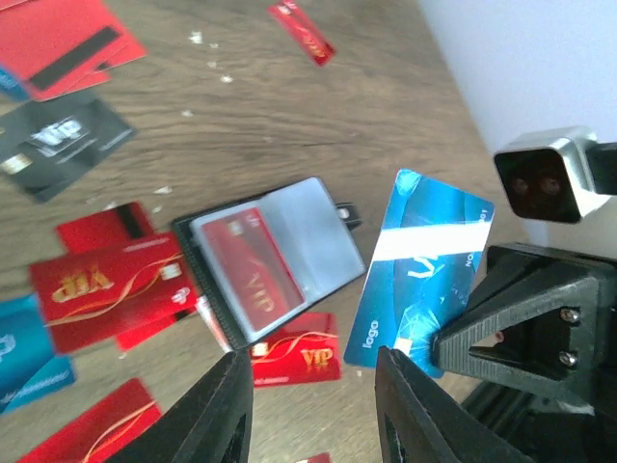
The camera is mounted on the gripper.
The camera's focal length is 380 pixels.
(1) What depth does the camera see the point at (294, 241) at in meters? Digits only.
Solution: 0.311
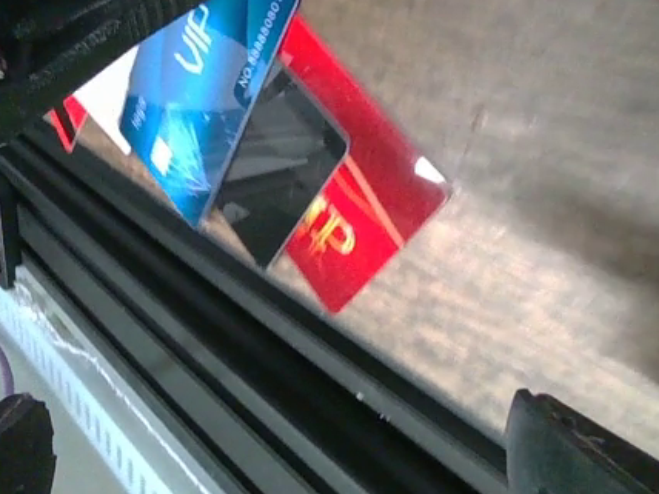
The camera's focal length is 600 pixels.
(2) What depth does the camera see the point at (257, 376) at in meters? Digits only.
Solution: 0.201
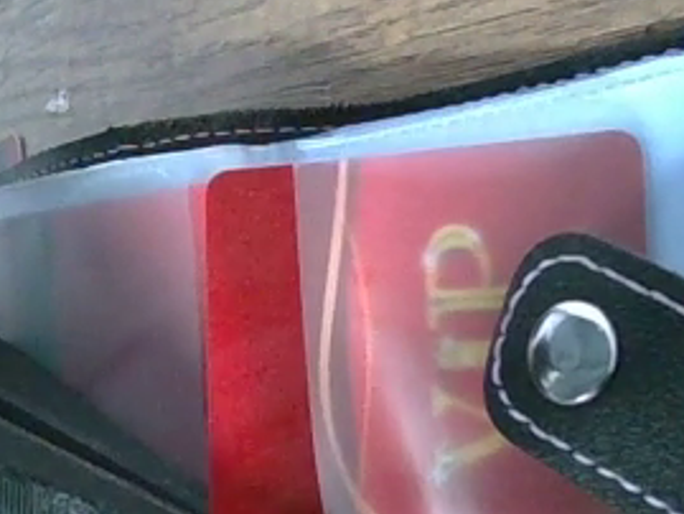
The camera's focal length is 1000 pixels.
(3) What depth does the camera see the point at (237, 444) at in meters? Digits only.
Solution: 0.125
